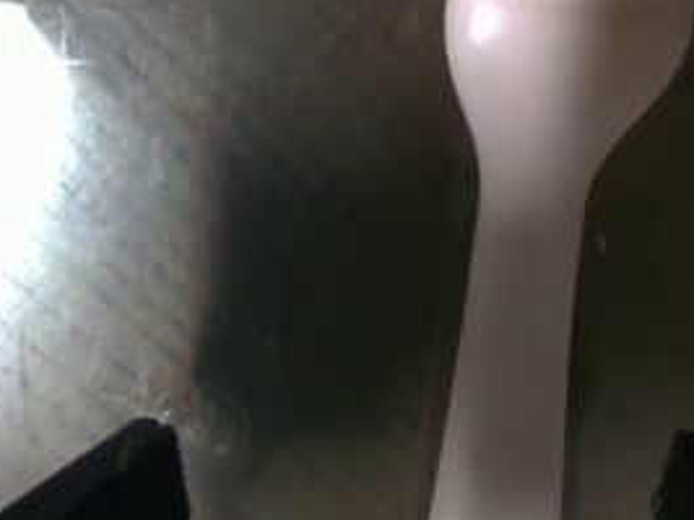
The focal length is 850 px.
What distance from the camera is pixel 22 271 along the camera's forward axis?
9.9 cm

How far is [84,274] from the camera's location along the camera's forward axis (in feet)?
0.327

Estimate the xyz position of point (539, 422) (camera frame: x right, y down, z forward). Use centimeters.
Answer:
(2.4, 2.0, 10.4)

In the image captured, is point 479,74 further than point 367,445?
No

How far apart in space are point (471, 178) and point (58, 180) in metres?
0.047

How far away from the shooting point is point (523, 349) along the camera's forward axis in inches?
3.95

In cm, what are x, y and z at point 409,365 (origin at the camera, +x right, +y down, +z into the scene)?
(0.8, 1.3, 10.6)

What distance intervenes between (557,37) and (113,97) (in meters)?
0.048

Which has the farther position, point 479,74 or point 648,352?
point 648,352

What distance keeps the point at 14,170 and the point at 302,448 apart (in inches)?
1.88

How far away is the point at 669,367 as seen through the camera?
0.360 feet

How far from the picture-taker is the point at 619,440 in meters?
0.113

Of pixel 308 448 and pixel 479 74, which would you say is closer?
pixel 479 74

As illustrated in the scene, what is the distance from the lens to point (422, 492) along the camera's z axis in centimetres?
11.3

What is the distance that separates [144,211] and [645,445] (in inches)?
2.84

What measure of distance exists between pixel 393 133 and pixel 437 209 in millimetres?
11

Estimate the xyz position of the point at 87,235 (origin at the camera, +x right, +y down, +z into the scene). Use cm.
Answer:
(-2.9, -0.3, 9.8)

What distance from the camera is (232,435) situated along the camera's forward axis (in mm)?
108

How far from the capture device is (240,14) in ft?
0.301

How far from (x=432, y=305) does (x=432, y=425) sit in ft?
0.055

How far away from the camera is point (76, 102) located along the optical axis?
0.093 metres
